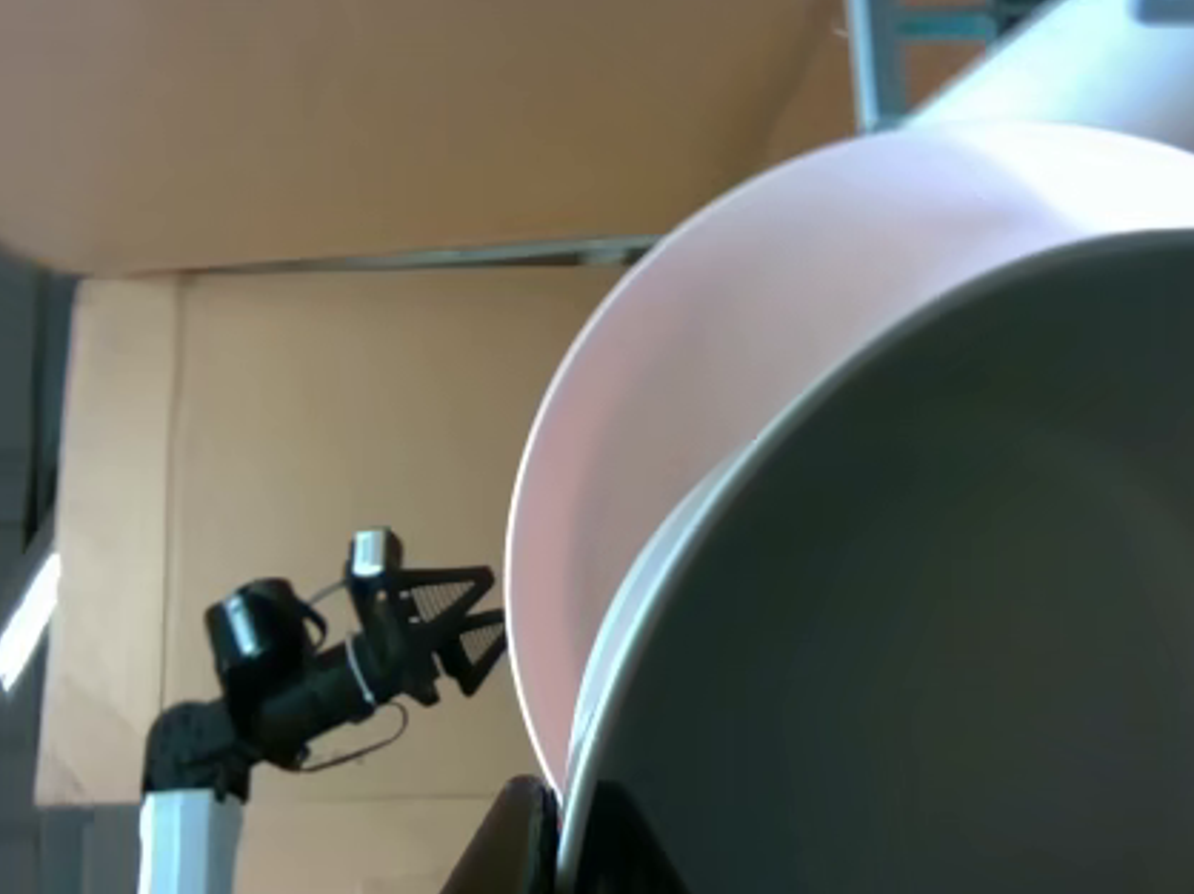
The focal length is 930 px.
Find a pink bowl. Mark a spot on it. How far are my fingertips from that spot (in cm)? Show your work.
Where the fingertips would meet: pixel (564, 833), depth ≈ 9.5 cm
Pink bowl: pixel (901, 212), depth ≈ 19.8 cm
Ahead = object depth − fingertip depth = 19.8 − 9.5 = 10.3 cm
Right of the fingertips ≈ 7.2 cm
Down from the fingertips ≈ -9.5 cm
Distance = √(ahead² + right² + down²) = √(10.3² + 7.2² + (-9.5)²) = 15.8 cm
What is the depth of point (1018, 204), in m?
0.194
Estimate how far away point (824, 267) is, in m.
0.203
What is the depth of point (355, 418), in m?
1.190
